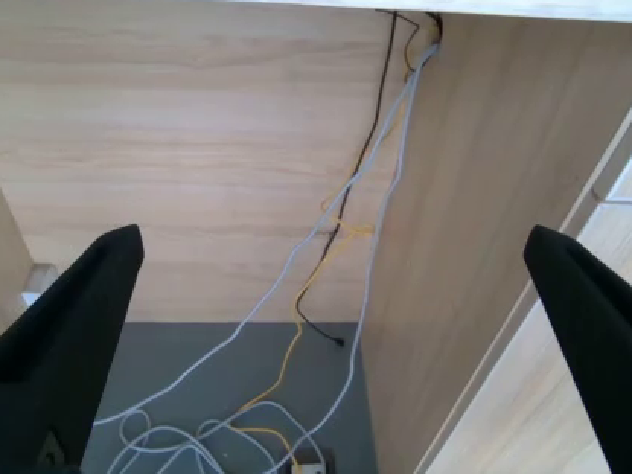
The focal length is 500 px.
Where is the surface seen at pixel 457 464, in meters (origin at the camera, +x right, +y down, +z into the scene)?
(0.198, 0.319, 0.722)

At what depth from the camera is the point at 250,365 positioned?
1144 millimetres

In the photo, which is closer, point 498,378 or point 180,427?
point 498,378

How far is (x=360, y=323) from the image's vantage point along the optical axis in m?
1.20

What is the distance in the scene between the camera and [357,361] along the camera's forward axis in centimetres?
116.8

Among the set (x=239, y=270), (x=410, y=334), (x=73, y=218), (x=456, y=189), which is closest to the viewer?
(x=456, y=189)

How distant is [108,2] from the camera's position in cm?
75.6

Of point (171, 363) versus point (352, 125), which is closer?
point (352, 125)

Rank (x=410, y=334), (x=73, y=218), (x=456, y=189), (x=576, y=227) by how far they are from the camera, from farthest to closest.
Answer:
(x=73, y=218), (x=410, y=334), (x=456, y=189), (x=576, y=227)

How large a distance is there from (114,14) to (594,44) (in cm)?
62.9

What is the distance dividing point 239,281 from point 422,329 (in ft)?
1.58

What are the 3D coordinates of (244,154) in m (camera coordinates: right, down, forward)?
(-0.125, -0.141, 0.916)

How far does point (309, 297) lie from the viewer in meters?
1.17

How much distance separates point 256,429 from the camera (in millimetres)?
1052

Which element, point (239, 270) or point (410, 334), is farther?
point (239, 270)

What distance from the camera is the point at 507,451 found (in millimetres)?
698

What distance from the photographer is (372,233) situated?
3.435ft

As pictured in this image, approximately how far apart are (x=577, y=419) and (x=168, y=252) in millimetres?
780

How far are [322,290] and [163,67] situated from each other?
572mm

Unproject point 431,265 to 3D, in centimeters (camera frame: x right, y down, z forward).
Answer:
(16.6, 4.4, 75.2)

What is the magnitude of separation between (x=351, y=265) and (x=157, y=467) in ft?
1.83

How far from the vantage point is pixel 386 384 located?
97.1 centimetres

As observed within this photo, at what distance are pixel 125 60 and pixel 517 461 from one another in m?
0.81
